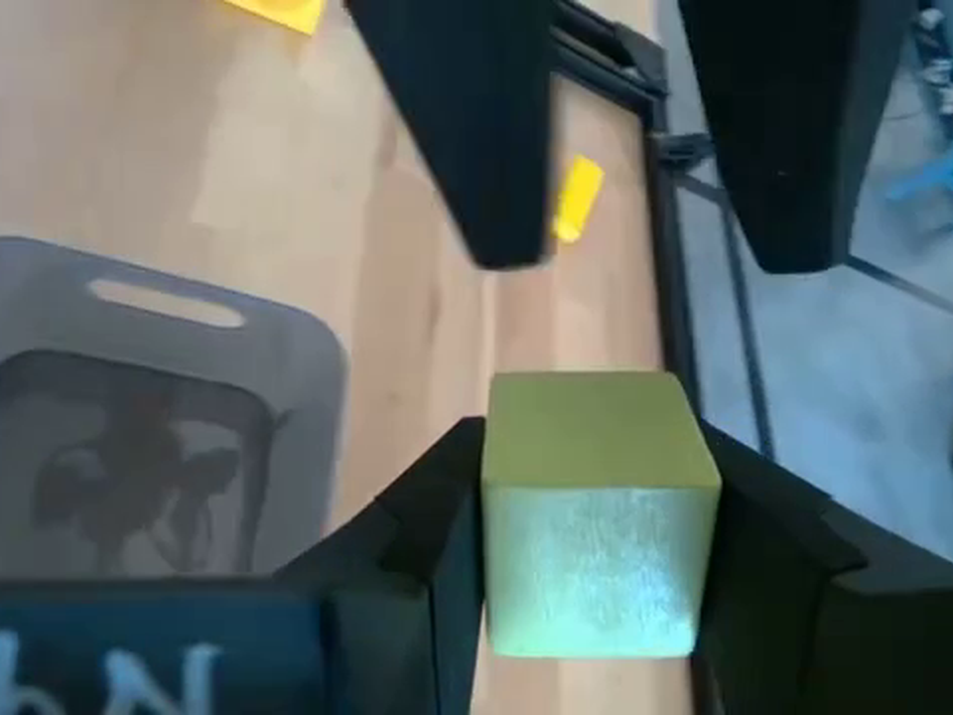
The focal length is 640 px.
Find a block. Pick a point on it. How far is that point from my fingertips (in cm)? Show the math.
Where the fingertips would meet: pixel (574, 465), depth: about 10.9 cm
Block: pixel (600, 483), depth: about 8.6 cm
Forward = object depth - fingertip depth = 8.6 - 10.9 = -2.3 cm
Right of the fingertips: about 0.1 cm
Down from the fingertips: about -0.1 cm
Straight-line distance = sqrt(forward^2 + right^2 + down^2) = sqrt((-2.3)^2 + 0.1^2 + (-0.1)^2) = 2.3 cm
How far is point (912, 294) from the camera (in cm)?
279.6
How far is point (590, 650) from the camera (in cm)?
9.7
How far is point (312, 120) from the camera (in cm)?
40.2
